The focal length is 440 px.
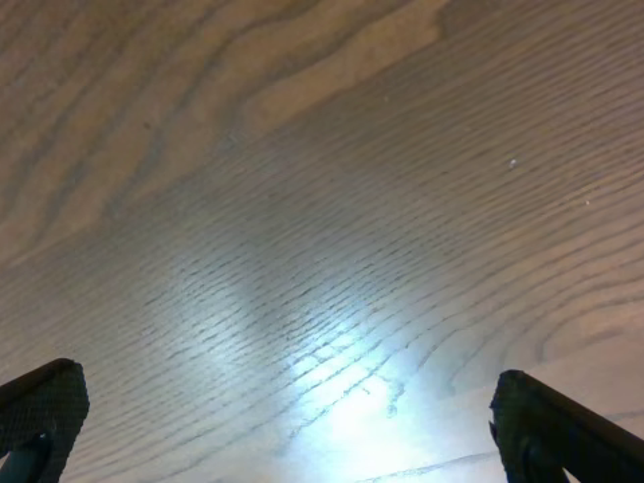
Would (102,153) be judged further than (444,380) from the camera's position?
No

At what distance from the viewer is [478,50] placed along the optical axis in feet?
0.639

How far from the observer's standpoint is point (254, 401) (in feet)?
0.839

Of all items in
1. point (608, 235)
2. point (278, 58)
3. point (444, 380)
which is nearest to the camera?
point (278, 58)

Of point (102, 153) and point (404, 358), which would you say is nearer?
point (102, 153)

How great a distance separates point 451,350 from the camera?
245mm

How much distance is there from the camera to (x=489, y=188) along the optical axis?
215 millimetres

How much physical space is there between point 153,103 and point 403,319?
0.168 meters

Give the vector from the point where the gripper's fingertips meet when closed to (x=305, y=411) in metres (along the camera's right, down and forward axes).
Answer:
(-0.002, 0.066, 0.164)

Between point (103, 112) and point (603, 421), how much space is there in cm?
21.5

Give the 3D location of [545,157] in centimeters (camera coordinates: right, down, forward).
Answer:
(10.4, -3.9, 21.1)

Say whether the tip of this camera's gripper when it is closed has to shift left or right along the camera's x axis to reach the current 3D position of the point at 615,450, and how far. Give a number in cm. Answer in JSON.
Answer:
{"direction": "right", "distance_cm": 5.1}

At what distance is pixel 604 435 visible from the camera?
71mm

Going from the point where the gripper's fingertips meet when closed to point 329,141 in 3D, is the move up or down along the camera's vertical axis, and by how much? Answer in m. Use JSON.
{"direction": "up", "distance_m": 0.082}

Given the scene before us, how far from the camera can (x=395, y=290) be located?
233 mm

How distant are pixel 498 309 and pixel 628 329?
0.228 feet

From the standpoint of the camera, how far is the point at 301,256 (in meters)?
0.226

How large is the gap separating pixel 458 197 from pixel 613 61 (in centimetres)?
8.5

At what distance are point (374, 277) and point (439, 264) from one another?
0.109ft

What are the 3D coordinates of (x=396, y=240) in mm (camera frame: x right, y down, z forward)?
(37, 0, 224)

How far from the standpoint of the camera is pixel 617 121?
8.12 inches

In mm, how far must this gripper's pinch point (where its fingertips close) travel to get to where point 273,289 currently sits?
138

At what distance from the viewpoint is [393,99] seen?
20.1 cm

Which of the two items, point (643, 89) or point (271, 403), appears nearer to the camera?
point (643, 89)

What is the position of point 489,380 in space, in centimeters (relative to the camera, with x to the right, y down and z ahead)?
(9.3, 7.8, 25.2)

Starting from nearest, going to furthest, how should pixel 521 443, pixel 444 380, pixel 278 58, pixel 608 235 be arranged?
pixel 521 443 → pixel 278 58 → pixel 608 235 → pixel 444 380

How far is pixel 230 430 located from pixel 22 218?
17.0 cm
